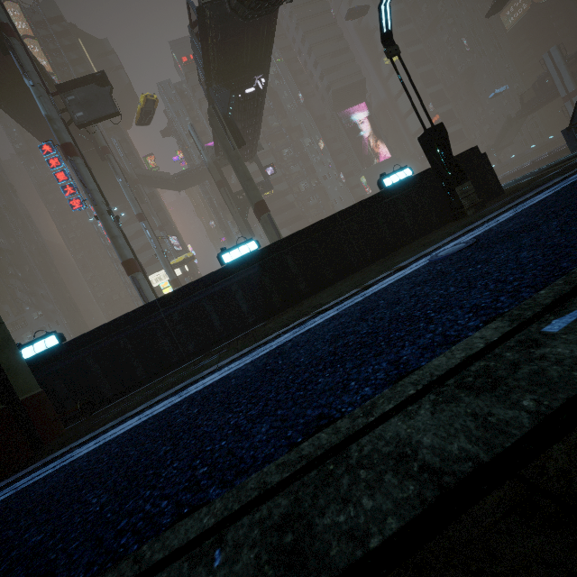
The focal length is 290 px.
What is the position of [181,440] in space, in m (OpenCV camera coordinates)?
(-0.94, 1.33, 2.53)

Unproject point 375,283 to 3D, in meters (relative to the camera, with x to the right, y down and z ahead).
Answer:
(1.68, -0.10, 5.58)

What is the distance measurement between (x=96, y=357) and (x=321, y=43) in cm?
8027

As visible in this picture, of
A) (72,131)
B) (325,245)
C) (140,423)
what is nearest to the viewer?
(140,423)

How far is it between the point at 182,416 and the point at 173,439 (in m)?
0.57

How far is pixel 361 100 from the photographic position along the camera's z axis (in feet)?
222

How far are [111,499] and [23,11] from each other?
92640 millimetres

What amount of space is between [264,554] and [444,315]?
2.01 metres

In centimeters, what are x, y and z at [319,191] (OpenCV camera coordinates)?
(757, -2360, 7025)

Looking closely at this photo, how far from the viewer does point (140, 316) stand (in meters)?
7.98

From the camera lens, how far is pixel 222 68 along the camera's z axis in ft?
70.9

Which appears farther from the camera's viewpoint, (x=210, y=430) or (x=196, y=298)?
(x=196, y=298)

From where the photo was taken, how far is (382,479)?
110 cm

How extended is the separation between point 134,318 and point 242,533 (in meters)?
7.89

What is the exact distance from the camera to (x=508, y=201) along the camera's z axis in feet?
25.0

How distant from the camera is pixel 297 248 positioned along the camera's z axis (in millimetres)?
8750

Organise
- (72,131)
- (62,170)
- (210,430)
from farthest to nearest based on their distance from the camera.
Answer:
1. (72,131)
2. (62,170)
3. (210,430)

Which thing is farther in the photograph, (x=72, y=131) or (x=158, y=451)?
(x=72, y=131)

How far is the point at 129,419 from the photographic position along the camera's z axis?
464cm

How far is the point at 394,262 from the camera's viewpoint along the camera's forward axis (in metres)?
6.97

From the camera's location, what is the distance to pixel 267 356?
402 centimetres

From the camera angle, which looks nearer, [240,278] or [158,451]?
[158,451]

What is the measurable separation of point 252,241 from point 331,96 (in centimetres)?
7047
